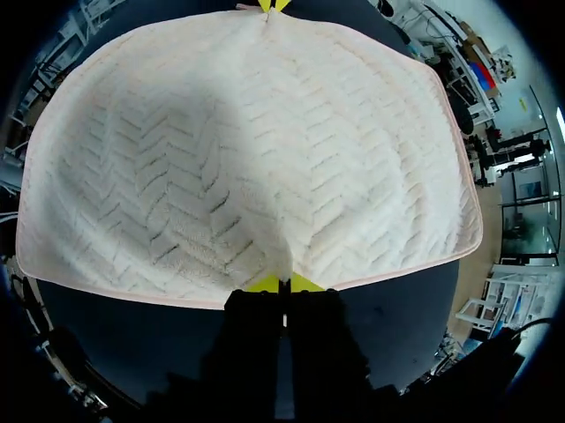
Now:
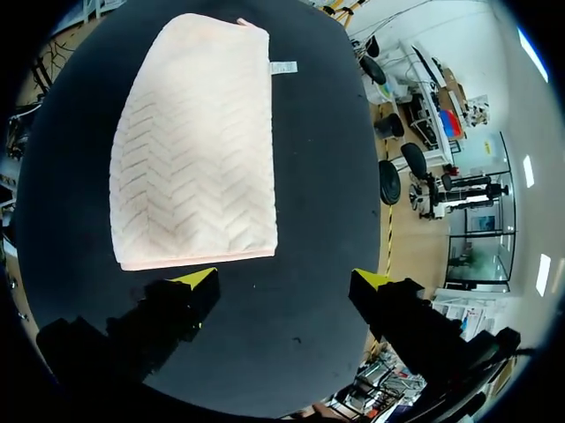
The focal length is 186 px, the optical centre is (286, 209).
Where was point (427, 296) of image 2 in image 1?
[485, 273]
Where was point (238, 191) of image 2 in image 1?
[273, 84]
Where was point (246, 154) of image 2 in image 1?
[277, 56]
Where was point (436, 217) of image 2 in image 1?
[488, 183]
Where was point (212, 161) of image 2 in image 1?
[236, 62]
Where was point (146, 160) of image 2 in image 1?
[160, 77]
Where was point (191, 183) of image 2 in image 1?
[211, 82]
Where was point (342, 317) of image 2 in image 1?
[430, 272]
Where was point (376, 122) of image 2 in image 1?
hidden
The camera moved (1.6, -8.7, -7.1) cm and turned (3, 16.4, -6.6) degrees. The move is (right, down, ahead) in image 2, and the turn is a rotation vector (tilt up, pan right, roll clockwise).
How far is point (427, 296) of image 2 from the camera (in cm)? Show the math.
Same point in image 1: (485, 273)
Lens distortion: too large to triangulate
Depth: about 225.7 cm
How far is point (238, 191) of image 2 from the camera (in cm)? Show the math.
Same point in image 1: (273, 84)
Lens distortion: too large to triangulate
Depth: about 20.8 cm
